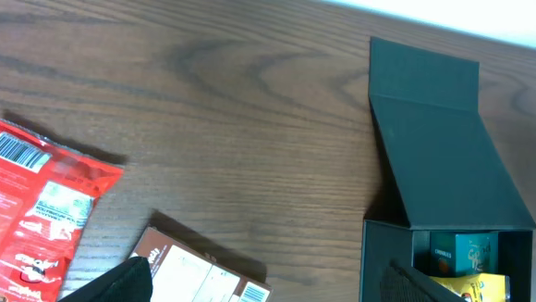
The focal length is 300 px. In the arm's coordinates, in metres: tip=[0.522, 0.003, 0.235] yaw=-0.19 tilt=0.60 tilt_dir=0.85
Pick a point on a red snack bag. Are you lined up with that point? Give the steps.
Red snack bag: pixel (36, 184)
Where the gripper would land if lowered straight down: (190, 209)
Error right in the image ≈ -0.130 m
Error up in the image ≈ 0.026 m
Image right, in the arm's axes = (cos(yaw), sin(yaw)) = (cos(-0.19), sin(-0.19)) = (0.982, -0.189)
Image up, in the arm's axes = (-sin(yaw), cos(yaw)) = (0.189, 0.982)
Move = error right × image right + error up × image up = -0.130 × (0.982, -0.189) + 0.026 × (0.189, 0.982) = (-0.123, 0.050) m
New position = tip + move = (0.522, 0.003) + (-0.123, 0.050) = (0.399, 0.053) m
Length of the move = √((-0.123)² + 0.050²) = 0.133 m
Lined up (within 0.02 m)? 0.133 ≥ 0.02, so no
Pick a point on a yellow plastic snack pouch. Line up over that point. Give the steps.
Yellow plastic snack pouch: pixel (481, 288)
Where the gripper would land if lowered straight down: (190, 209)
Error right in the image ≈ 0.345 m
Error up in the image ≈ -0.099 m
Image right, in the arm's axes = (cos(yaw), sin(yaw)) = (cos(-0.19), sin(-0.19)) = (0.982, -0.189)
Image up, in the arm's axes = (-sin(yaw), cos(yaw)) = (0.189, 0.982)
Move = error right × image right + error up × image up = 0.345 × (0.982, -0.189) + (-0.099) × (0.189, 0.982) = (0.320, -0.162) m
New position = tip + move = (0.522, 0.003) + (0.320, -0.162) = (0.842, -0.159) m
Length of the move = √(0.320² + (-0.162)²) = 0.359 m
Already lined up (within 0.02 m)? 0.359 ≥ 0.02, so no
